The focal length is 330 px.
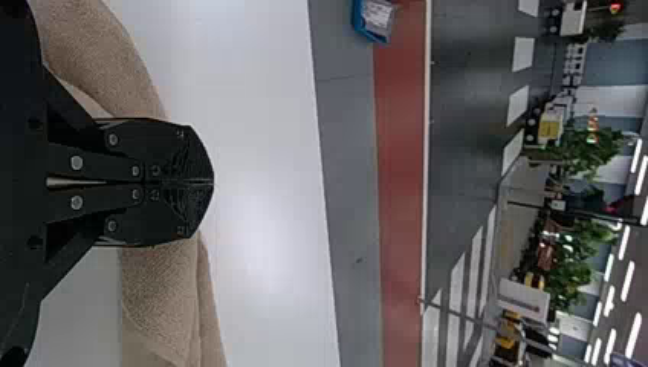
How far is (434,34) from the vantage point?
2829mm

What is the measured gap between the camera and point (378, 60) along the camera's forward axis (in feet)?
7.096

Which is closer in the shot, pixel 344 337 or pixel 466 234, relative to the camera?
pixel 344 337

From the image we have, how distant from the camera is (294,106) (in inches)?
18.86

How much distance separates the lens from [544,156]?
290.11 inches

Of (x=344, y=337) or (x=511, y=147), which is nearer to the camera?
(x=344, y=337)

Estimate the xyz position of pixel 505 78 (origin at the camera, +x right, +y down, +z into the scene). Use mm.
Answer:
(2844, -1625, 5166)

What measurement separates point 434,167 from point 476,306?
391.2cm

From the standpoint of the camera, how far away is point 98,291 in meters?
0.306

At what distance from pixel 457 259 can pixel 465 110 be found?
1965mm

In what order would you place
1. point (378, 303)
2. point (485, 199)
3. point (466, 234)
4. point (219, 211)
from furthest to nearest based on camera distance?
point (485, 199) → point (466, 234) → point (378, 303) → point (219, 211)

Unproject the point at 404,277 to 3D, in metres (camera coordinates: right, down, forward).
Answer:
(0.741, 0.884, 3.059)

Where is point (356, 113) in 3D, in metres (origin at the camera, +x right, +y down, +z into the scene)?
(0.202, -0.421, 2.049)

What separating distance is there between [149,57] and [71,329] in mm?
260

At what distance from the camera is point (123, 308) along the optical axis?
32.4cm

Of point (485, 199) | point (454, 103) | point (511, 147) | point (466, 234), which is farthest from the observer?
point (511, 147)

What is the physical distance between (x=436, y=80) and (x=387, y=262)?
168.5 centimetres

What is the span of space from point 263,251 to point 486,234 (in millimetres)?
6071

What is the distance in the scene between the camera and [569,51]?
10.801 metres

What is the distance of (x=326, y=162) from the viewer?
188.0 cm

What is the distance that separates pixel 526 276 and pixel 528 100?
4258 mm

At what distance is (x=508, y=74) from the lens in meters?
5.311
